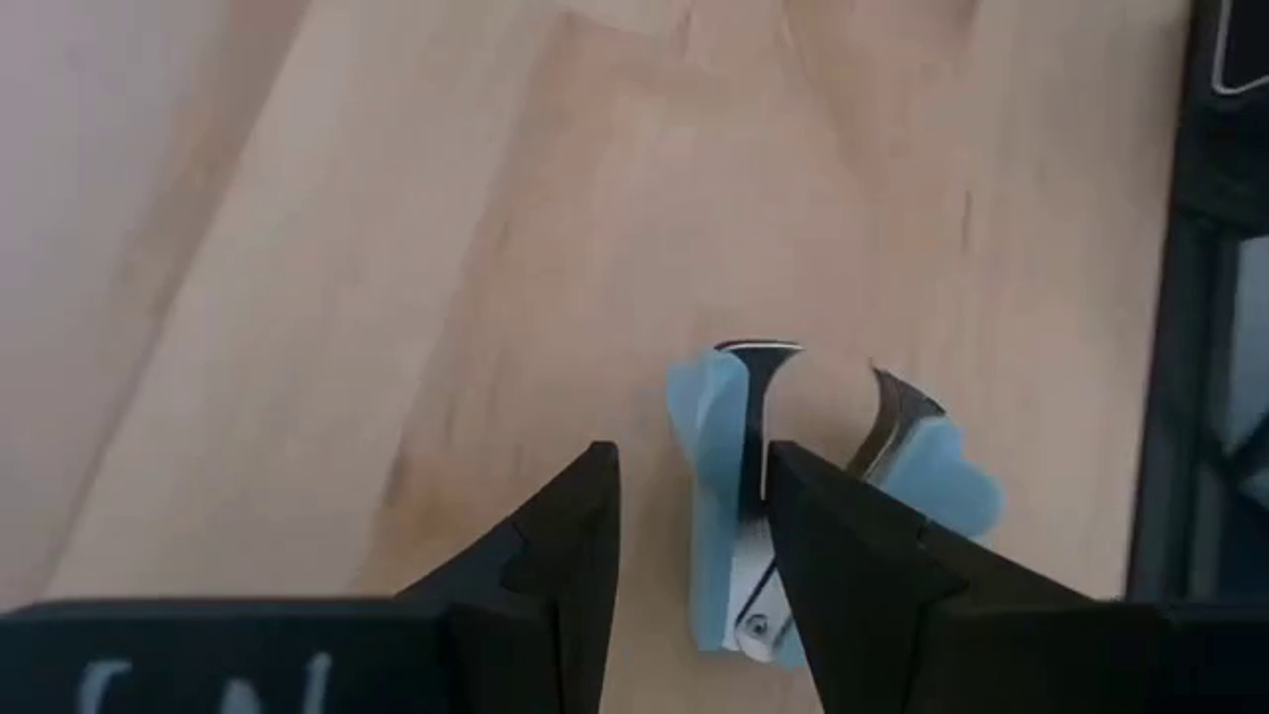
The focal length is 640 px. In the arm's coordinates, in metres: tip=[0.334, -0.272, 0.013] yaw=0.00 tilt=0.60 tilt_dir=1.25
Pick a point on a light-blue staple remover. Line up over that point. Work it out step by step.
Light-blue staple remover: pixel (710, 425)
Going straight down, the gripper lands at: (699, 476)
Offset right in the picture ~ 0.000 m
Offset up in the picture ~ 0.008 m
Picture right, in the arm's axes = (cos(yaw), sin(yaw)) = (cos(0.00), sin(0.00)) = (1.000, 0.000)
Picture up, in the arm's axes = (-sin(yaw), cos(yaw)) = (0.000, 1.000)
Move = offset right * picture right + offset up * picture up = 0.000 * (1.000, 0.000) + 0.008 * (0.000, 1.000) = (0.000, 0.008) m
Target = tip + move = (0.334, -0.272) + (0.000, 0.008) = (0.334, -0.264) m
Distance to move = sqrt(0.000**2 + 0.008**2) = 0.008 m
Lined up to begin with (within 0.02 m)? 0.008 < 0.02, so yes
